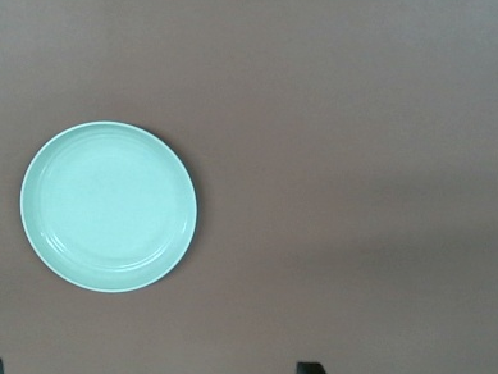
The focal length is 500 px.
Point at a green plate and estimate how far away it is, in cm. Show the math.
Pixel: (108, 206)
Endpoints: (19, 207), (197, 207)
Span in the image = 197 - 19 = 178 px
Real span ≈ 20.1 cm
Depth = focal length × real span / span in the image = 500 × 20.1 / 178 = 56.5 cm
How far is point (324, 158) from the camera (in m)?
0.56
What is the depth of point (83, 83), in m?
0.55
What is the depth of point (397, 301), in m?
0.60
